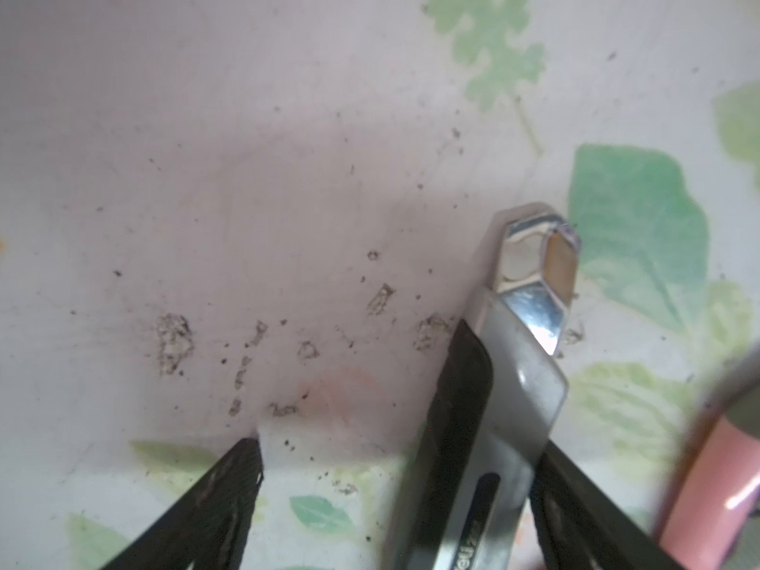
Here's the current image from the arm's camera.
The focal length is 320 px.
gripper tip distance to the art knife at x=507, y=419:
3.9 cm
